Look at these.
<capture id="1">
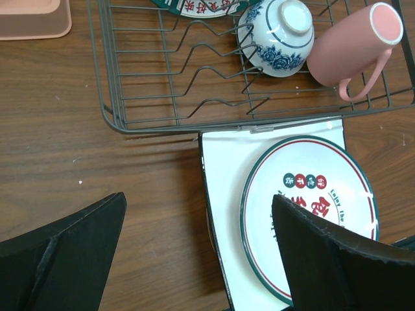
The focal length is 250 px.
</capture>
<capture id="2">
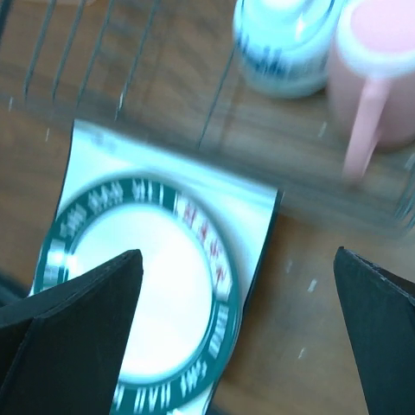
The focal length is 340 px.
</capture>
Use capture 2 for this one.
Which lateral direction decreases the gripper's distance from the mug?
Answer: right
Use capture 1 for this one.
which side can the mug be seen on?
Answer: right
